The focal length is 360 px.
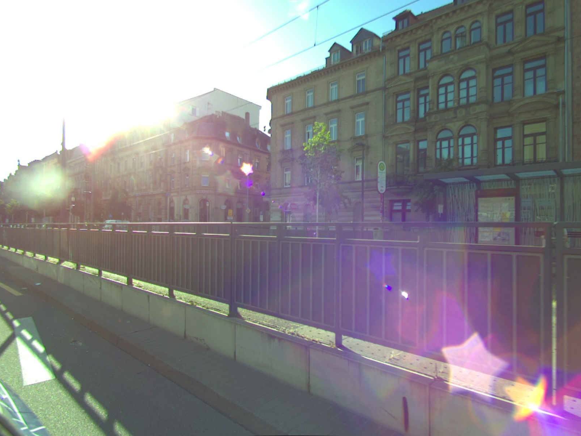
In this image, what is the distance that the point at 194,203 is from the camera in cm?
4959

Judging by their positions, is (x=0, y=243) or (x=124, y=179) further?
(x=124, y=179)

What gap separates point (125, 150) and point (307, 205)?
1742 inches

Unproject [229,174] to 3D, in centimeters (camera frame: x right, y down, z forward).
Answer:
(-879, -615, 5254)

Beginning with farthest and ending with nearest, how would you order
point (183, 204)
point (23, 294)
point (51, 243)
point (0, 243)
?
point (183, 204) > point (0, 243) > point (51, 243) > point (23, 294)

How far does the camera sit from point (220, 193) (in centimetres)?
5093

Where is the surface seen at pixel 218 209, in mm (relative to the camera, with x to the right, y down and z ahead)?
(-10066, -1179, 50543)

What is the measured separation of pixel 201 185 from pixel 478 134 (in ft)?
119

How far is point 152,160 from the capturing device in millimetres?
57919

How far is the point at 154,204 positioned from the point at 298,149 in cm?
3101

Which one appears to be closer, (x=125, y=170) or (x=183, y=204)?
(x=183, y=204)

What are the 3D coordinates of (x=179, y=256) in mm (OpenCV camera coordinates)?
(-1396, 470, 4602)

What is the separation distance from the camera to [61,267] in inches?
335

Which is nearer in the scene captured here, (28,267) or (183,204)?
(28,267)

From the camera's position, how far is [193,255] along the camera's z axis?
4.38 m

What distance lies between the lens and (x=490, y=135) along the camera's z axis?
24.1 meters

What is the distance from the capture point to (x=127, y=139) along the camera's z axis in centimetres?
6653

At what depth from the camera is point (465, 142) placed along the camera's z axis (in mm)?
24618

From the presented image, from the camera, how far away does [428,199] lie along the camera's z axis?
22.2 m

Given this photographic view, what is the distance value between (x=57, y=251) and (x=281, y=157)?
30.4m

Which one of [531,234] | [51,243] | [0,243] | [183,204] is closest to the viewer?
[51,243]

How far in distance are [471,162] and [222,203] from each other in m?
34.7

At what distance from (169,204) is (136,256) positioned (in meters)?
51.5
